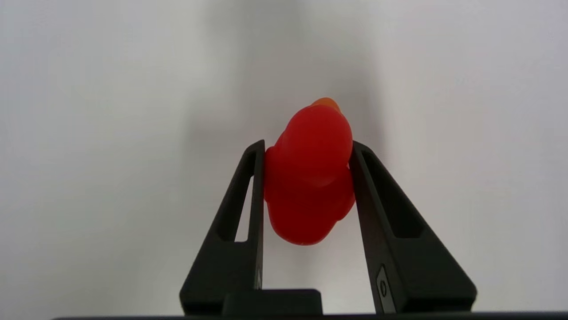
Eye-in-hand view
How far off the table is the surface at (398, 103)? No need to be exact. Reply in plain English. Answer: It's 0 inches up.
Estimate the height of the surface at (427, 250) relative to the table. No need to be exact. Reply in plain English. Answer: Its height is 4 inches.
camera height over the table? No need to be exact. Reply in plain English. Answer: It's 6 inches up.
